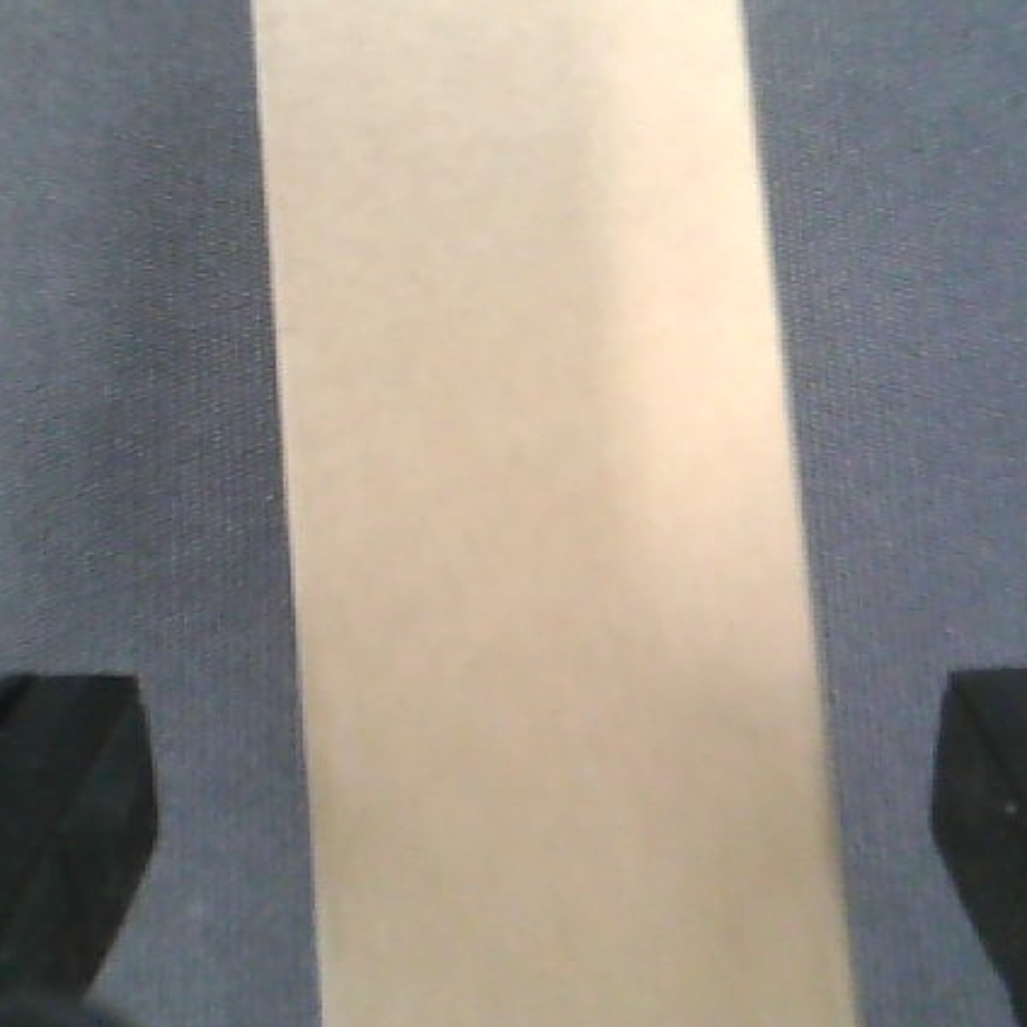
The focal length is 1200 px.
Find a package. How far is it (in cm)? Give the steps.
Pixel: (536, 483)
Endpoints: (287, 476), (790, 441)
Apparent span = √((790 − 287)² + (476 − 441)²) = 504 px
True span ≈ 5.1 cm
Distance = focal length × true span ÷ apparent span = 1200 × 5.1 ÷ 504 = 12.1 cm
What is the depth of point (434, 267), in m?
0.124
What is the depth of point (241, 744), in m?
0.264
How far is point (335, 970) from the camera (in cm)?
11.6
